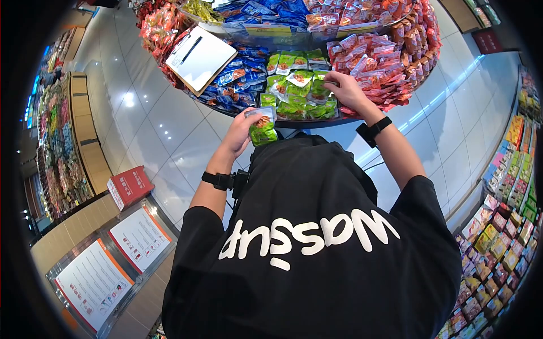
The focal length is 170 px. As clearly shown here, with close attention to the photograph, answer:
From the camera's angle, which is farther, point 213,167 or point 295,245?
point 213,167

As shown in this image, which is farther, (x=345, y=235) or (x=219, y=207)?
(x=219, y=207)

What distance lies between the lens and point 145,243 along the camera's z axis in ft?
3.880

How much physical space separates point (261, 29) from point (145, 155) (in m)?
1.925

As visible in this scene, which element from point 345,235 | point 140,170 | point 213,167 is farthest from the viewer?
point 140,170

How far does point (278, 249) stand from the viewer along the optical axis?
19.3 centimetres

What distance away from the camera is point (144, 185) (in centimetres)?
143.8

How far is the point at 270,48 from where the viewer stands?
0.557m

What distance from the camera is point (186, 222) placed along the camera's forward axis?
33.5cm

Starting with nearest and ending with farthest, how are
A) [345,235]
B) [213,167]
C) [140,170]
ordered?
[345,235] < [213,167] < [140,170]

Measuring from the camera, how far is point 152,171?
5.151 feet

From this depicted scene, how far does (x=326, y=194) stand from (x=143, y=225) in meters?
1.920

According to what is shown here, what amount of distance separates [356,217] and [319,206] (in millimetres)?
60

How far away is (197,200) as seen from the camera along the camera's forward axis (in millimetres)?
351

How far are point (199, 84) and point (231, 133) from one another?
1.130 feet

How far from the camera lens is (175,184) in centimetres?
153.8

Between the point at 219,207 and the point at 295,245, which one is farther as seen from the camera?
the point at 219,207

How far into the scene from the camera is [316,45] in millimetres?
514

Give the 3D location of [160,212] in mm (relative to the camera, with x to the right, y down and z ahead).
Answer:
(-1479, 534, 1675)

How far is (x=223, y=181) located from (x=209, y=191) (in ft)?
0.131

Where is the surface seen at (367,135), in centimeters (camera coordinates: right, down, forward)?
(22.1, -8.5, 41.1)

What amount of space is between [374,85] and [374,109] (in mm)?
214

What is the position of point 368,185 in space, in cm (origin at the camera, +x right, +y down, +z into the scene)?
(22.5, 4.4, 41.7)
